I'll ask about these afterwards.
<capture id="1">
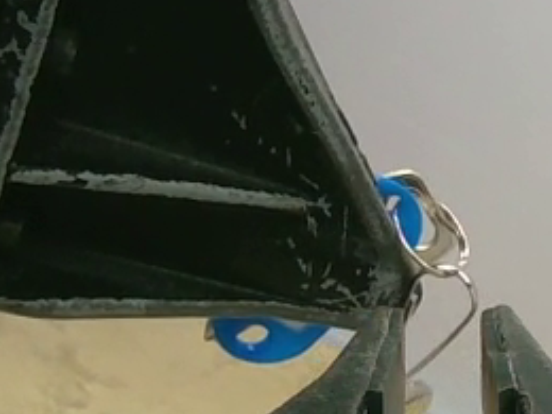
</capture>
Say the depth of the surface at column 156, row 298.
About 14.1 cm.
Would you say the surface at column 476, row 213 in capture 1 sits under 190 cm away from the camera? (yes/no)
yes
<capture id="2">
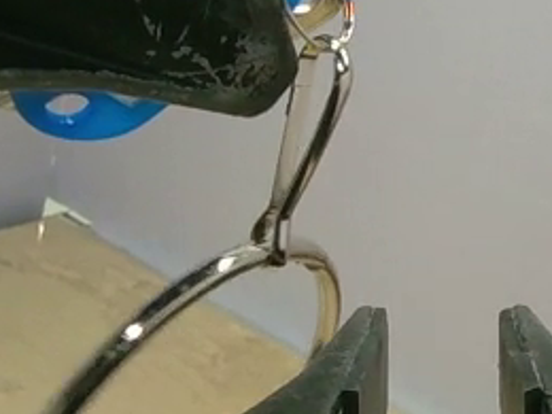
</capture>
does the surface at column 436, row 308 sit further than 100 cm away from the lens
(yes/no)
no
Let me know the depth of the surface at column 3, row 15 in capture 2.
It's about 10.7 cm away.
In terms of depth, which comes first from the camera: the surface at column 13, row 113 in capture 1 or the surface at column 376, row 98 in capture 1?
Pretty sure it's the surface at column 13, row 113 in capture 1.
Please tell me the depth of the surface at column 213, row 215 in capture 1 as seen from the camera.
Roughly 14.1 cm.
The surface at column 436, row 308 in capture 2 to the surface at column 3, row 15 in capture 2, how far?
It comes to 70.4 cm.
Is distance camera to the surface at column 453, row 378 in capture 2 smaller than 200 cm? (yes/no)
yes
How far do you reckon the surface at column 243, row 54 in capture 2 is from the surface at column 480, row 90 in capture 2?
That's roughly 62.6 cm.
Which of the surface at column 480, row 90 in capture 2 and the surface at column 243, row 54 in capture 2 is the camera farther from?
It would be the surface at column 480, row 90 in capture 2.
